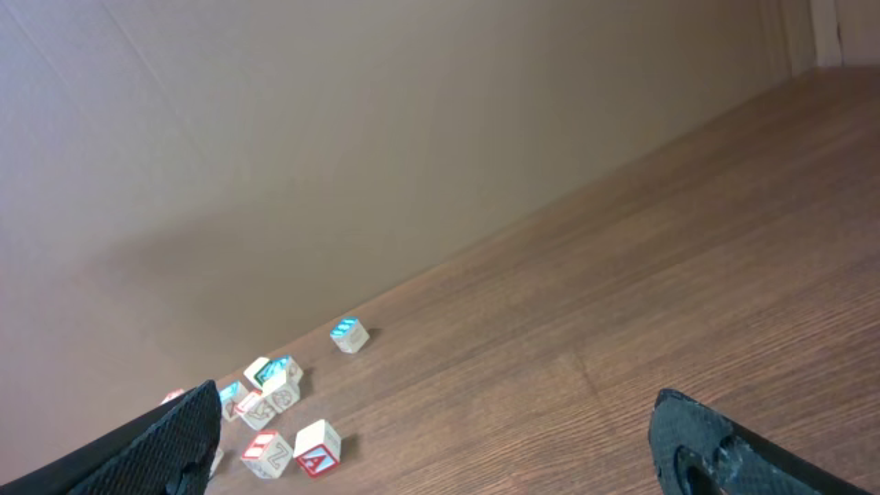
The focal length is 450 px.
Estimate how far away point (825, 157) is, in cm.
41.7
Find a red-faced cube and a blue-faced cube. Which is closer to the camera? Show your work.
Red-faced cube: pixel (319, 442), depth ≈ 37.7 cm
Blue-faced cube: pixel (349, 336), depth ≈ 53.9 cm
Depths: 37.7 < 53.9
Closer: red-faced cube
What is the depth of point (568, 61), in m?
0.559
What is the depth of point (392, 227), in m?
0.622
